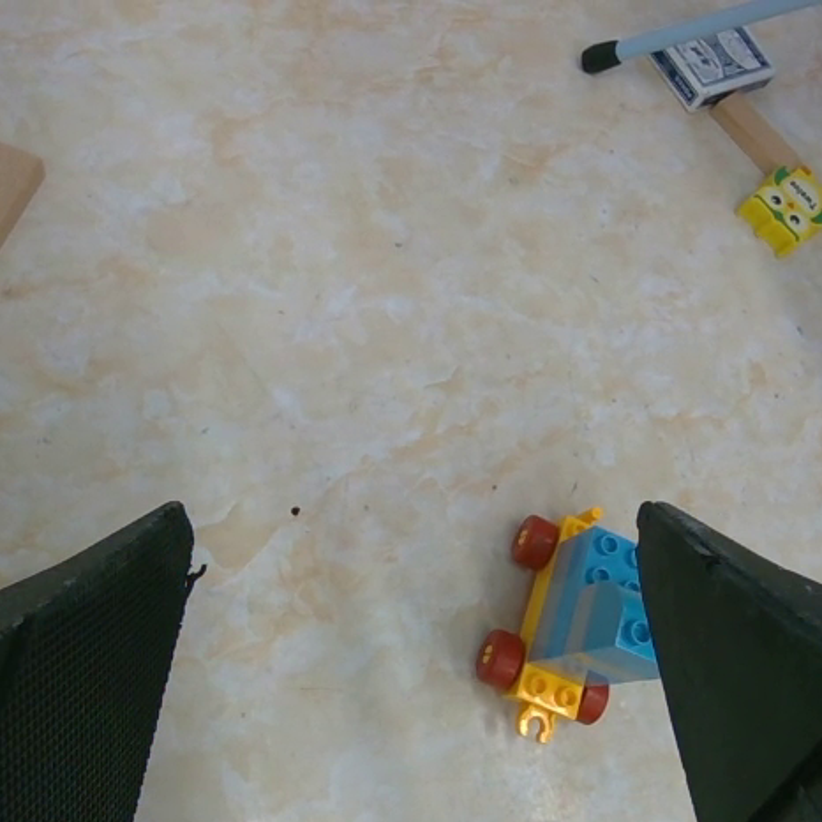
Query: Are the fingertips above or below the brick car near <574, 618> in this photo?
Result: above
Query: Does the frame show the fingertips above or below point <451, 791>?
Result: above
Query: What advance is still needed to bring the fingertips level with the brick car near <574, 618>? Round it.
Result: 7 cm
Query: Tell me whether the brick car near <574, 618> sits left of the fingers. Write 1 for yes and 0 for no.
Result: 0
